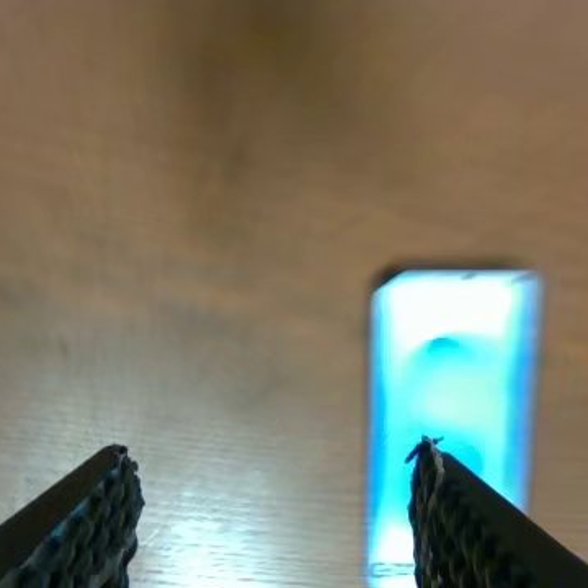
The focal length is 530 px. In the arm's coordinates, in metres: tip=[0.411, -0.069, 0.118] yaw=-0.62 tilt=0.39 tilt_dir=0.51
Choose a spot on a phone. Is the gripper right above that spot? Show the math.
Phone: at (456, 317)
Where the gripper would land: (224, 341)
Gap right in the image ≈ 0.103 m
Gap up in the image ≈ 0.009 m
Image right, in the arm's axes = (cos(yaw), sin(yaw)) = (cos(-0.62), sin(-0.62)) = (0.814, -0.581)
Image up, in the arm's axes = (-sin(yaw), cos(yaw)) = (0.581, 0.814)
Move = gap right * image right + gap up * image up = 0.103 * (0.814, -0.581) + 0.009 * (0.581, 0.814) = (0.089, -0.053) m
Goal = tip + move = (0.411, -0.069) + (0.089, -0.053) = (0.500, -0.122) m
Distance to move = sqrt(0.089^2 + (-0.053)^2) = 0.104 m
Lined up (within 0.02 m)? 0.104 >= 0.02, so no
